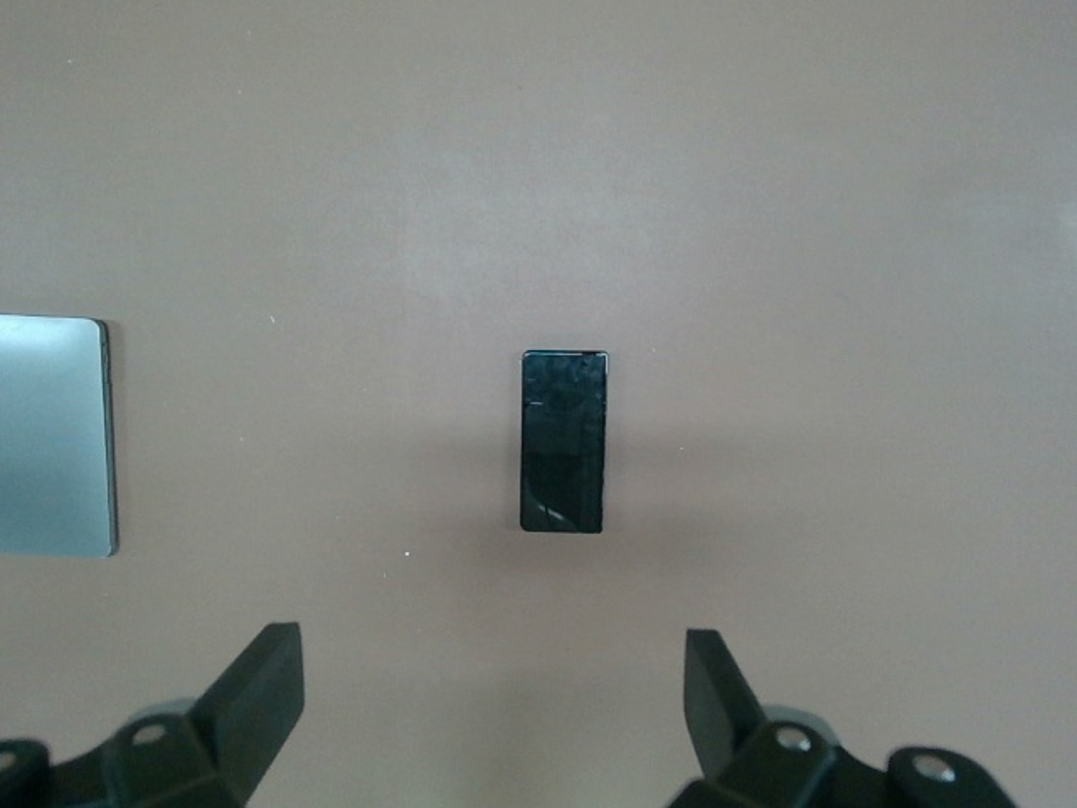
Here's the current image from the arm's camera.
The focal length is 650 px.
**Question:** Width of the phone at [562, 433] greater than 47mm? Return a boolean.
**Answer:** true

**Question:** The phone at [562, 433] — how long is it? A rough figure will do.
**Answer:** 155mm

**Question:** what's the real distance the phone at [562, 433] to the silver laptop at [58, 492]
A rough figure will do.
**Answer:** 446mm

